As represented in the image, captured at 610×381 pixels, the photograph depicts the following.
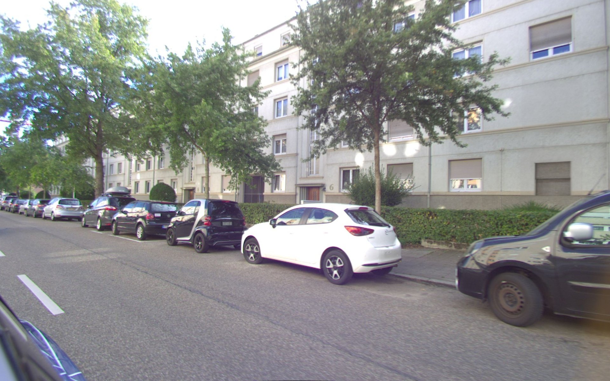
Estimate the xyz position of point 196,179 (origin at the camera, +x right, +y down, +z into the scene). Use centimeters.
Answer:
(-1110, -100, 3396)

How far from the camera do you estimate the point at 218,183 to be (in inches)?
1228

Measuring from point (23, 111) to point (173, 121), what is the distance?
625 inches

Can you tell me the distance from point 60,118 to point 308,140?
2157cm

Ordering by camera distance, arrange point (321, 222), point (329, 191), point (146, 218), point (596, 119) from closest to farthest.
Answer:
point (321, 222), point (146, 218), point (596, 119), point (329, 191)

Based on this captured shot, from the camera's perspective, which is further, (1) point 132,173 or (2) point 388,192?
(1) point 132,173

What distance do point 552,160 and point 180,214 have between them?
15927 millimetres

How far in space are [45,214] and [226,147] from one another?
1515cm

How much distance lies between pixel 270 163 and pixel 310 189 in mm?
6324

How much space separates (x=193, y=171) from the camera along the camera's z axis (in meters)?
35.4

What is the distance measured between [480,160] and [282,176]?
14.6 metres

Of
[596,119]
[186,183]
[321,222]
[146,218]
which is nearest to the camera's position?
[321,222]

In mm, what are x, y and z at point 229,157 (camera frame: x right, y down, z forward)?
(-3794, -1677, 17096)

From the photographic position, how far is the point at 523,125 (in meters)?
14.9

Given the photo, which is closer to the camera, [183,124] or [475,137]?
[475,137]

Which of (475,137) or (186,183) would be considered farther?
(186,183)

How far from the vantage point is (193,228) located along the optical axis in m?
9.26

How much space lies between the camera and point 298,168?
962 inches

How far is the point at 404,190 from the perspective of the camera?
1601 cm

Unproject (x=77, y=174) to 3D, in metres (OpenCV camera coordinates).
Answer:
(-25.37, -1.65, 36.01)

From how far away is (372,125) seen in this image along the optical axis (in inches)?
467

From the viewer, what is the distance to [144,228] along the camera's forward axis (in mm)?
11172

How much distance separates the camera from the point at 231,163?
17.0m
